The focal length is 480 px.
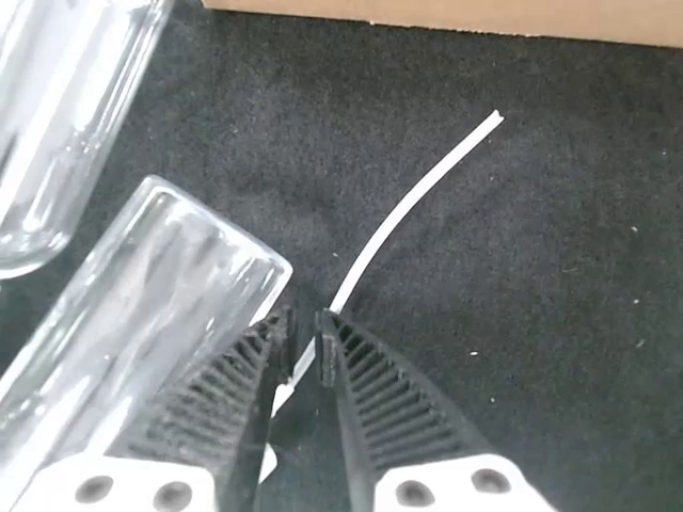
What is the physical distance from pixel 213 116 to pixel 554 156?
4.54 inches

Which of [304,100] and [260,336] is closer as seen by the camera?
[260,336]

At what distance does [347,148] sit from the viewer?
0.538ft

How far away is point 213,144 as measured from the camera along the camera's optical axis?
6.42 inches

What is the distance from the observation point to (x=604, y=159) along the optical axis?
6.43 inches

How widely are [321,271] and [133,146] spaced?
75mm

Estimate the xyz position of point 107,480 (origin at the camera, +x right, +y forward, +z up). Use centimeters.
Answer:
(-3.6, 7.6, -3.6)

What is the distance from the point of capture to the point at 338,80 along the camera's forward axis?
16.5 cm

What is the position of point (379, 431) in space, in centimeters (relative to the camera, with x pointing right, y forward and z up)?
(0.8, 9.1, -3.4)

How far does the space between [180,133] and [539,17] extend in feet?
0.399

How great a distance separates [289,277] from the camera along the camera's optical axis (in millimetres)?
161

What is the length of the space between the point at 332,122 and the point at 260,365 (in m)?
0.090

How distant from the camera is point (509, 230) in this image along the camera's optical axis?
0.531ft

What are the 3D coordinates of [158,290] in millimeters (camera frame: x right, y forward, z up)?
(-54, 148, -12)

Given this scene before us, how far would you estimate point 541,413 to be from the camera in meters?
0.159

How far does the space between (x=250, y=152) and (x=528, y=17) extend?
0.099 m

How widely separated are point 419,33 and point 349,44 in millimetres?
24

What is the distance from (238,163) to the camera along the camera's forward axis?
0.532ft

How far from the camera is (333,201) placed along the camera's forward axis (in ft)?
0.533

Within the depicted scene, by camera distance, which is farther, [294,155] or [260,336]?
[294,155]
